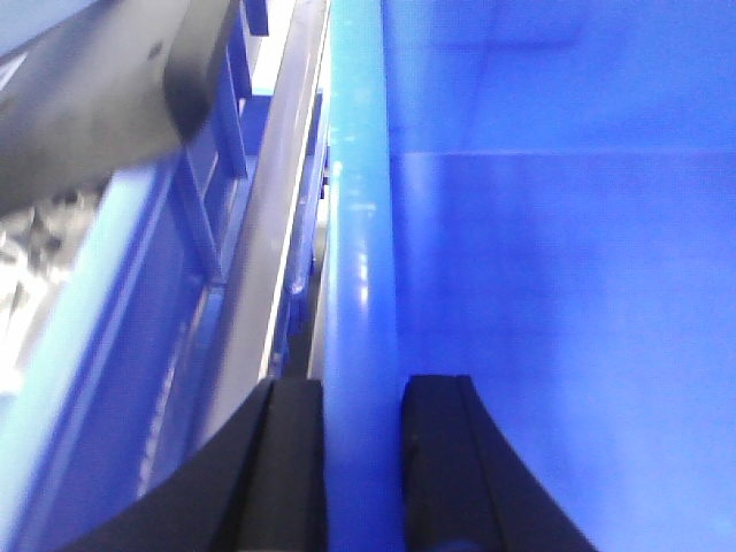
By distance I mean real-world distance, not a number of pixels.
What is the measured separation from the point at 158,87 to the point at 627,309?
0.239 metres

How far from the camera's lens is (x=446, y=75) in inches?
10.84

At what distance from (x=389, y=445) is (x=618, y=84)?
9.88 inches

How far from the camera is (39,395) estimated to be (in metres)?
0.166

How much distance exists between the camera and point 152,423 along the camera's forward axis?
0.904 feet

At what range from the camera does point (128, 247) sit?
0.197 meters

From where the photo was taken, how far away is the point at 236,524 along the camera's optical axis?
7.2cm

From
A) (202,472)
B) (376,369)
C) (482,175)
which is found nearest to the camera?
(202,472)

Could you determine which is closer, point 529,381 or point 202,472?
point 202,472

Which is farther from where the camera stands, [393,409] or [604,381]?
[604,381]

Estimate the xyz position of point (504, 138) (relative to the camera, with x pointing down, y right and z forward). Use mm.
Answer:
(-65, 84, 324)

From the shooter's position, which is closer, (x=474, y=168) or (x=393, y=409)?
(x=393, y=409)

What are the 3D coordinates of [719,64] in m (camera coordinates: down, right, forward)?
(-0.090, 0.173, 0.274)

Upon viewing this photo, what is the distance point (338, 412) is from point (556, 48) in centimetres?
22.2

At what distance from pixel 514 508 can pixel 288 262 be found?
0.293 meters

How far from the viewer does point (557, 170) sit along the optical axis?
32.8cm

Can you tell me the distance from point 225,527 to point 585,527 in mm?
225

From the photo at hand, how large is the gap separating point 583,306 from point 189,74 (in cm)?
21.4

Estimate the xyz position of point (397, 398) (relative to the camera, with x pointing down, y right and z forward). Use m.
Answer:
(0.027, 0.008, 0.107)

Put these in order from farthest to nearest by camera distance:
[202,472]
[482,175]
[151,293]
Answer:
[482,175]
[151,293]
[202,472]

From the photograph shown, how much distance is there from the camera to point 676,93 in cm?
29.1

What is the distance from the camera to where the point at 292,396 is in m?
0.102

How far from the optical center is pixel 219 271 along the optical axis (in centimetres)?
36.4
